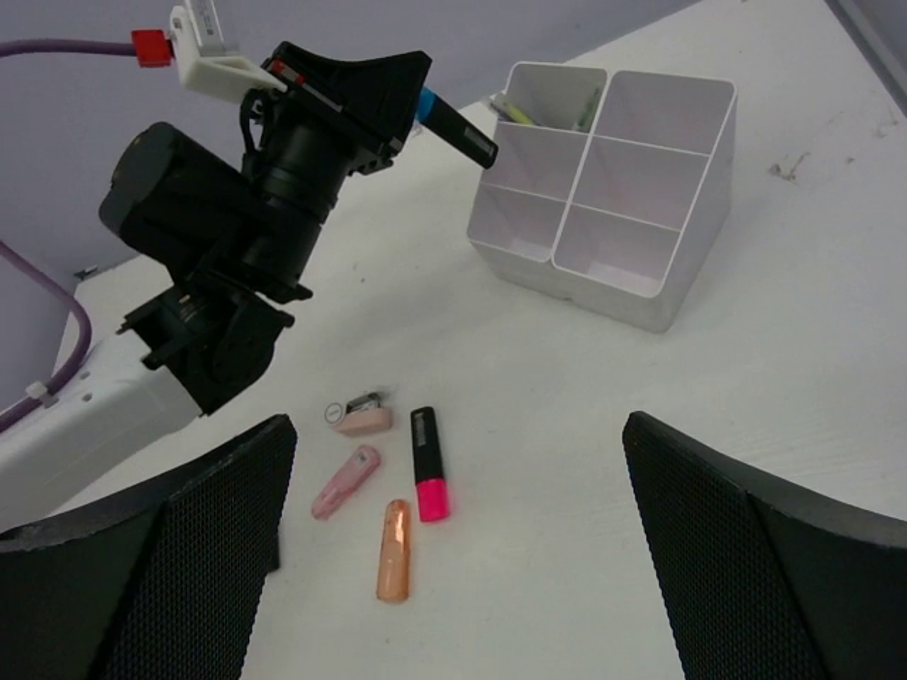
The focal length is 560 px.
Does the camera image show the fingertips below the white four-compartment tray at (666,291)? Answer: Yes.
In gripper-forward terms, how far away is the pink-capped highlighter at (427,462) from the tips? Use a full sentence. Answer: Along the tool axis, the pink-capped highlighter at (427,462) sits beyond the tool tip by 15.9 centimetres.
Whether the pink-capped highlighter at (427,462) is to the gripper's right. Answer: no
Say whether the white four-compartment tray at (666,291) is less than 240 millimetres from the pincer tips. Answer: no
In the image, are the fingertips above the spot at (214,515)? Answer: Yes.
